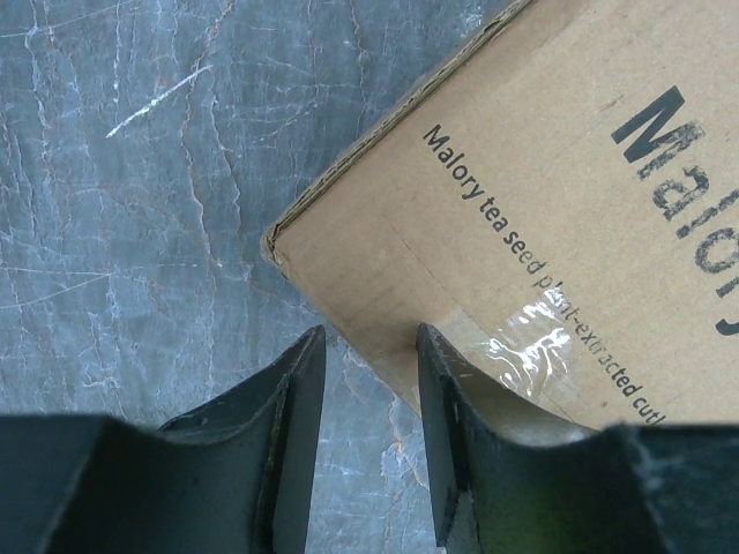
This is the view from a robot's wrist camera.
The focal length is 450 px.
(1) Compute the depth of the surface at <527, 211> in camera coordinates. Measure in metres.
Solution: 0.136 metres
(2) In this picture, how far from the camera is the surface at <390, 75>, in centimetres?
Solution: 22.2 centimetres
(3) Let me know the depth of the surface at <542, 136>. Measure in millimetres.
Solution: 130 millimetres
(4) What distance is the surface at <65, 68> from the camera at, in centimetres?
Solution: 22.6 centimetres
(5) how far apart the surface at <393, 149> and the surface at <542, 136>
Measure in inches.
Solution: 1.7 inches
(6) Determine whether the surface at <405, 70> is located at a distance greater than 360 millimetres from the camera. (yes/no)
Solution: no
